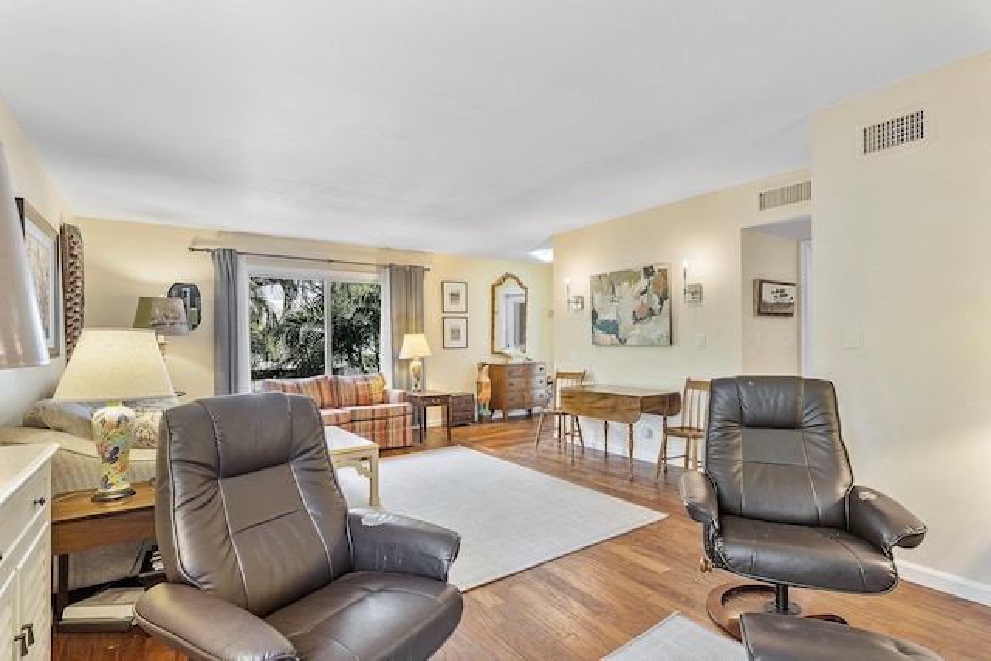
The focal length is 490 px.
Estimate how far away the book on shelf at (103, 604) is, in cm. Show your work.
Endpoints: (62, 621), (143, 587)
Actual size: about 37.9 cm
Apparent size = sqrt((143 - 62)^2 + (621 - 587)^2) = 88 px
Depth = focal length * actual size / apparent size = 490 * 37.9 / 88 = 211.0 cm
